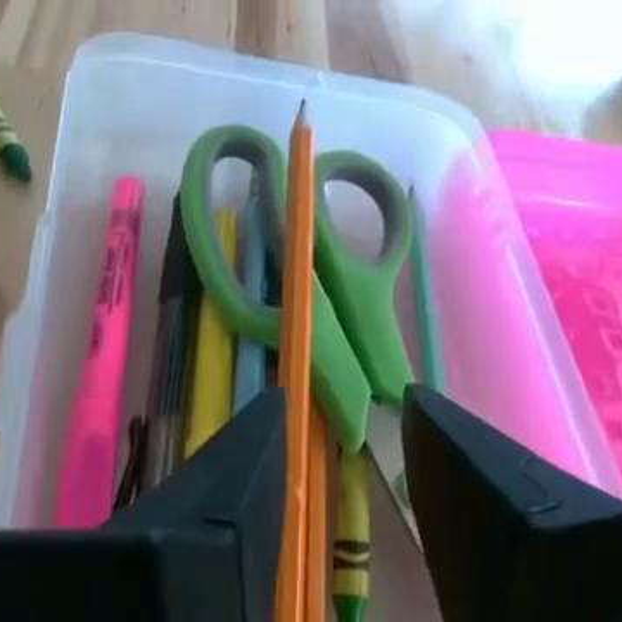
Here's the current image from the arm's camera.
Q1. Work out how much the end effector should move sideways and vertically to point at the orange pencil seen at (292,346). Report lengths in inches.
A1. left: 0.4, then up: 0.2

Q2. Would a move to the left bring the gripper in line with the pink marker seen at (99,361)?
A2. yes

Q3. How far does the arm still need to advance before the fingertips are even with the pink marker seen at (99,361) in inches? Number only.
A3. 1.1

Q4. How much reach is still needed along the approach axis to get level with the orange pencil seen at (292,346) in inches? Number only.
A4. 0.8

